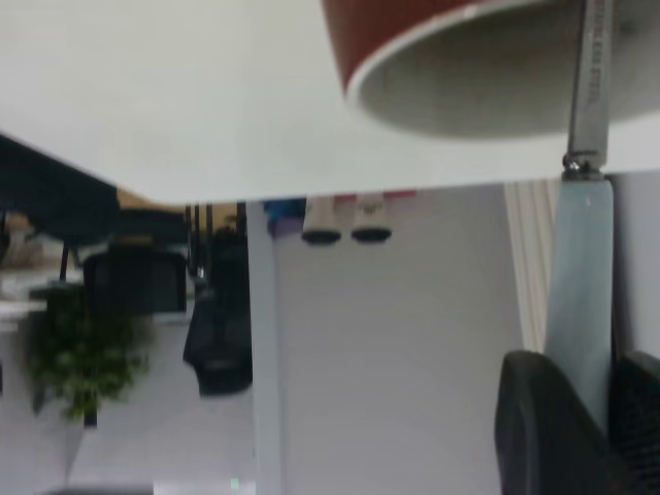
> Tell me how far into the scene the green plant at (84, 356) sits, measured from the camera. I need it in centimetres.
Approx. 409cm.
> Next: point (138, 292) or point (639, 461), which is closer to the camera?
Point (639, 461).
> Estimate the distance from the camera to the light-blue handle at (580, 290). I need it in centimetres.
Approx. 12cm.
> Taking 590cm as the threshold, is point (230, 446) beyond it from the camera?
No.
